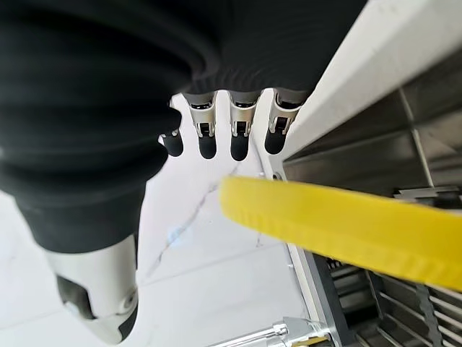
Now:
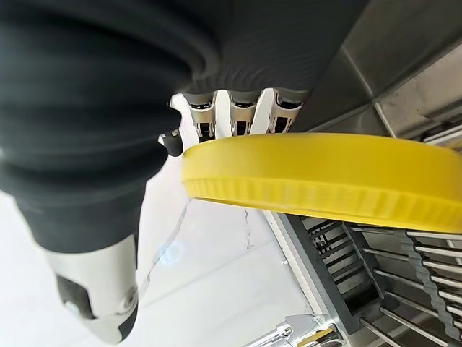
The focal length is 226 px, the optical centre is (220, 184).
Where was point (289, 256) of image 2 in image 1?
[296, 261]
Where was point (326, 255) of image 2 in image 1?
[335, 270]
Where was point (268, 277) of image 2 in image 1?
[272, 277]
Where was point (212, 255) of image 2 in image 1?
[222, 247]
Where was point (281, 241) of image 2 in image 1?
[291, 245]
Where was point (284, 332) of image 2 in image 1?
[279, 330]
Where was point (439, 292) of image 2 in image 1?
[438, 326]
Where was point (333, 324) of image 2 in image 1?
[329, 334]
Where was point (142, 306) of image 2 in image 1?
[150, 281]
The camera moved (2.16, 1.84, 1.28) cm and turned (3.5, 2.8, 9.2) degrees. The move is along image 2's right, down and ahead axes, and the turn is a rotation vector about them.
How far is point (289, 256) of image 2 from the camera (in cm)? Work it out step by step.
Match in image 1: (296, 261)
Lens distortion: small
Corrected for the turn = (296, 261) rotated by (-3.5, -2.8, -9.2) degrees = (298, 263)
Disparity in x = 298 - 289 = 9 px, too small to triangulate
Depth by eye ≈ 46.9 cm
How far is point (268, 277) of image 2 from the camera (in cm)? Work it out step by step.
Match in image 1: (272, 277)
Lens distortion: small
Corrected for the turn = (272, 277) rotated by (-3.5, -2.8, -9.2) degrees = (277, 283)
Disparity in x = 277 - 268 = 9 px, too small to triangulate
Depth by eye ≈ 48.6 cm
